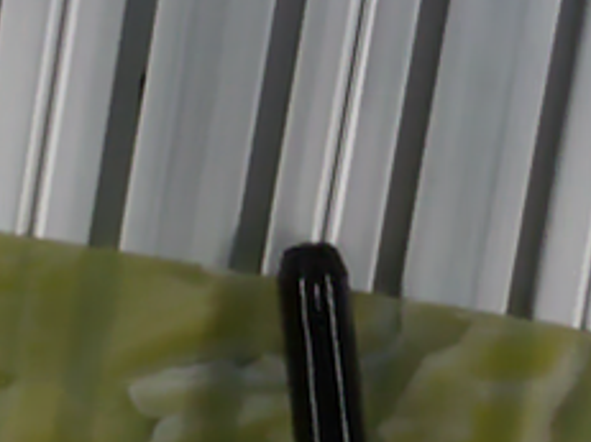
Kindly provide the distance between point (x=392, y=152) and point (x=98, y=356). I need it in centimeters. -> My estimate is 10.0cm.
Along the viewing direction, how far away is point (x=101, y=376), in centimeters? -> Close to 32.3cm.
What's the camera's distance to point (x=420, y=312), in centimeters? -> Roughly 32.8cm from the viewpoint.
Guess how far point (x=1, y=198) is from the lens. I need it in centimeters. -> 32.1cm from the camera.
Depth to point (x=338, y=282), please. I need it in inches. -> Estimated at 12.2in.
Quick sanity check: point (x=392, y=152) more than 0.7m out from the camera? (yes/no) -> No.
